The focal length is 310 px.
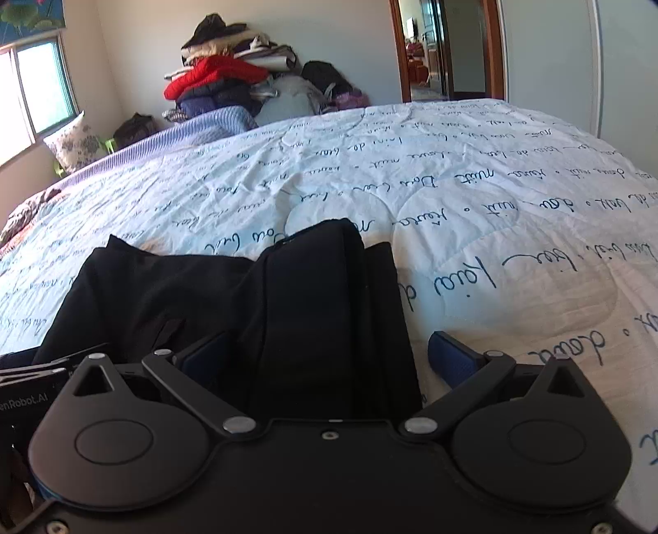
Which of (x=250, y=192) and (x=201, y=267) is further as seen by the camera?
(x=250, y=192)

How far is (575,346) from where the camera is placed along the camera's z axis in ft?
0.382

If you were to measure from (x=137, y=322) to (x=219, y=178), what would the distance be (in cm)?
33.0

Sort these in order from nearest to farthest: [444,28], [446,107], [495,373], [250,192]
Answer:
[495,373] → [250,192] → [446,107] → [444,28]

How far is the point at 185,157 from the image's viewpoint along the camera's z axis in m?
0.634

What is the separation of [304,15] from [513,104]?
1.802m

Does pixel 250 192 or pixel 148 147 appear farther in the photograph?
pixel 148 147

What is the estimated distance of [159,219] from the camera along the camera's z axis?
376 mm

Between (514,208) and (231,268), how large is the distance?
228 mm

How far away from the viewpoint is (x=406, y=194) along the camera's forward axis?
27.3cm

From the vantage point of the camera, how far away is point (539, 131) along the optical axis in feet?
1.325

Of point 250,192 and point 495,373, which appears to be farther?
point 250,192

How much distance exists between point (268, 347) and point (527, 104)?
1408 mm

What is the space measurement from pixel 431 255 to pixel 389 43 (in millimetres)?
2580

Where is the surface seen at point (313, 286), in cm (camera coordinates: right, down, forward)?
(-1.1, 1.1, 17.2)

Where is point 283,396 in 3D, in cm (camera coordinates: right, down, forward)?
(-2.3, 5.9, 13.0)

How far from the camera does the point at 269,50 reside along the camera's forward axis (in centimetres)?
173.5

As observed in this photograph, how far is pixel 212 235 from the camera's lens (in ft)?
0.994

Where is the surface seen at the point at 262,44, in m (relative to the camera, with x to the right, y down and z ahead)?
(-0.493, -1.558, 1.686)

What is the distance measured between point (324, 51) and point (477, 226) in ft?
8.278

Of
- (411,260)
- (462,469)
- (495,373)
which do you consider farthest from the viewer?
(411,260)

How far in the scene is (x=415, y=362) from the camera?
5.52 inches

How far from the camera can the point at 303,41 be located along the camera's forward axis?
1981 millimetres
